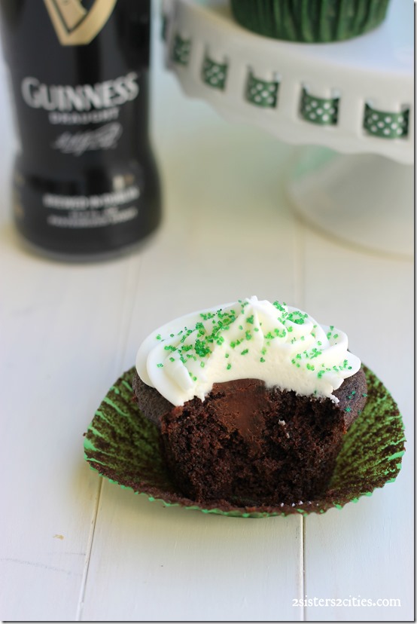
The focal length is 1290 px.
Operator: What depth would a depth sensor at the camera report for the bitten cupcake at (x=248, y=401)?
Robot: 15.9 inches
Operator: dist the bitten cupcake at (x=248, y=401) to the white frosting swirl at (x=246, y=351)?
Robot: 0.7 inches
Operator: depth of the spot at (x=322, y=43)
Robot: 19.6 inches
Operator: Which has the larger distance to the camera, the pleated paper liner at (x=150, y=478) or the spot at (x=29, y=209)?
Robot: the spot at (x=29, y=209)
Operator: Is it the case that the white frosting swirl lies farther from the camera than the spot at (x=349, y=185)? Write 1 for yes and 0 for no.
Robot: 0
Operator: Judge whether the spot at (x=332, y=249) lies more than 9.7 inches away from the camera. Write 1 for yes and 0 for no.
Robot: 1
